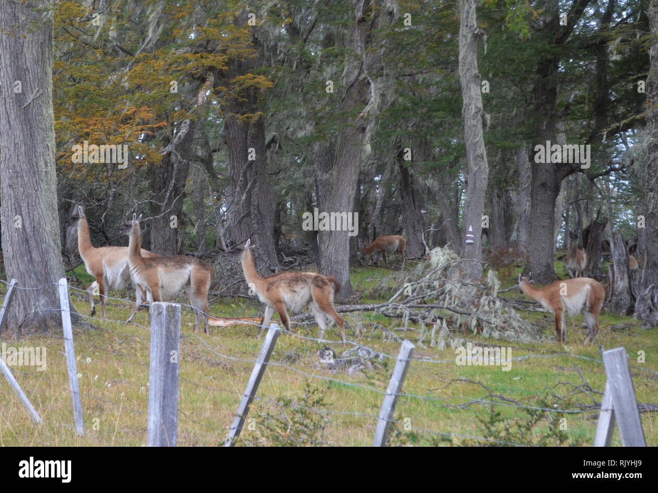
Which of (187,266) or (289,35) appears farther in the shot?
(289,35)

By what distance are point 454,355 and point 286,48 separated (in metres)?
11.4

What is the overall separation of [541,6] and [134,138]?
42.7 ft

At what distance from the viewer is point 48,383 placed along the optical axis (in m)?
7.64

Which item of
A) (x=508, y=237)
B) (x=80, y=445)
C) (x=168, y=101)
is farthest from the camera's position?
(x=508, y=237)

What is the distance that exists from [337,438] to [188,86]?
1671 centimetres

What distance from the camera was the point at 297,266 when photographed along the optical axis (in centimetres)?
2385

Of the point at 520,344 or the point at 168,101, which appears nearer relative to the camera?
the point at 520,344

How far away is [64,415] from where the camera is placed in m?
6.54

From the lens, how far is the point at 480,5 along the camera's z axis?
1876 centimetres

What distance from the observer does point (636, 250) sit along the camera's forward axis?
92.5ft

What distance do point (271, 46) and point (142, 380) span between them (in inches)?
546

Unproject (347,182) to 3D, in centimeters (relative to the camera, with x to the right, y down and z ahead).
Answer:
(50, -172, 1653)

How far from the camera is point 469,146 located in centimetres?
1573

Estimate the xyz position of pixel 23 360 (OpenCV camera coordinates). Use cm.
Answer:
(-420, 157, 845)

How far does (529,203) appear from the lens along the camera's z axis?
41.7m

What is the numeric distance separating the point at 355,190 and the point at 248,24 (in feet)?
17.3

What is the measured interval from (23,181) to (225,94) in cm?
786

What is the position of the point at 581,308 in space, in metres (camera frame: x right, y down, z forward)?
(5.56, 1.37, 13.54)

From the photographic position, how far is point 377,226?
5218cm

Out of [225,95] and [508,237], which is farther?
[508,237]

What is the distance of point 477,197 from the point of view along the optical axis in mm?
15992
